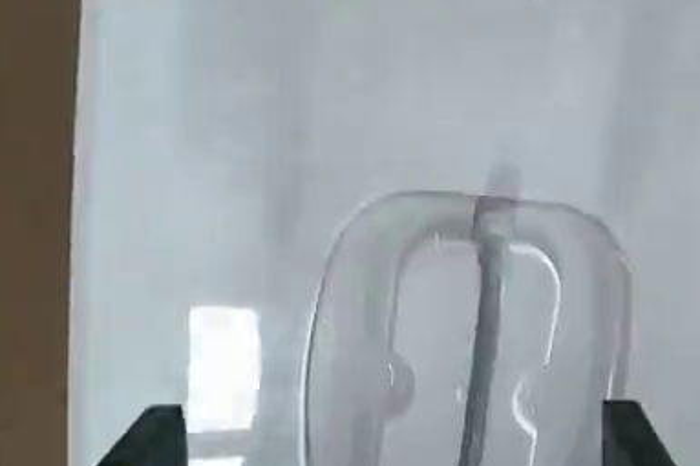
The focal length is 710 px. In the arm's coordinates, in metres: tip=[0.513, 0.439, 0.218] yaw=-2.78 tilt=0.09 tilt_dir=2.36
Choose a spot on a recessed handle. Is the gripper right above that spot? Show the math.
Recessed handle: at (477, 382)
Going straight down, the gripper lands at: (403, 308)
Offset right in the image ≈ 0.021 m
Offset up in the image ≈ -0.025 m
Image right, in the arm's axes = (cos(yaw), sin(yaw)) = (cos(-2.78), sin(-2.78)) = (-0.935, -0.354)
Image up, in the arm's axes = (-sin(yaw), cos(yaw)) = (0.354, -0.935)
Move = offset right × image right + offset up × image up = 0.021 × (-0.935, -0.354) + (-0.025) × (0.354, -0.935) = (-0.028, 0.016) m
Goal = tip + move = (0.513, 0.439) + (-0.028, 0.016) = (0.485, 0.455) m
Length of the move = √((-0.028)² + 0.016²) = 0.032 m
Lined up (within 0.02 m)? 0.032 ≥ 0.02, so no
